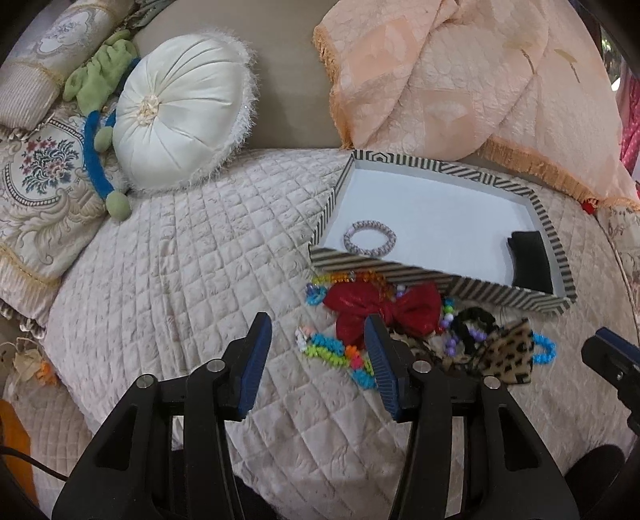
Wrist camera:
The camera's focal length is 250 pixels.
Range to point [285, 435]?
166 mm.
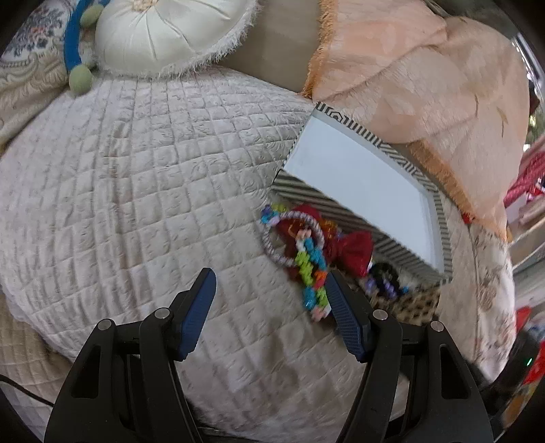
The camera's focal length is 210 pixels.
Range to point [220, 394]?
136 mm.
